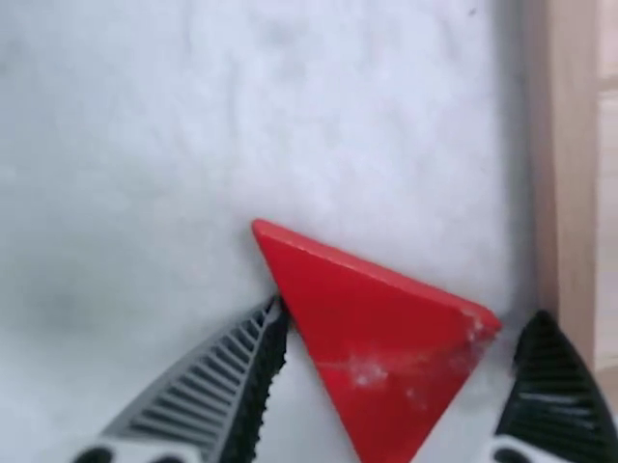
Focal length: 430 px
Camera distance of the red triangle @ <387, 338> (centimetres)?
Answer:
11.7 centimetres
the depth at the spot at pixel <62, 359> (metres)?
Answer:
0.126 metres
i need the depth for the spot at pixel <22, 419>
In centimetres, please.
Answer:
13.3 centimetres
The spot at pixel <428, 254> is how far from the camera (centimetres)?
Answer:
11.7 centimetres
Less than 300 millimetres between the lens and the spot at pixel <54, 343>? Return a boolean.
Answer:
true
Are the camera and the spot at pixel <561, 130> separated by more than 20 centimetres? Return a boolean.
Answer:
false
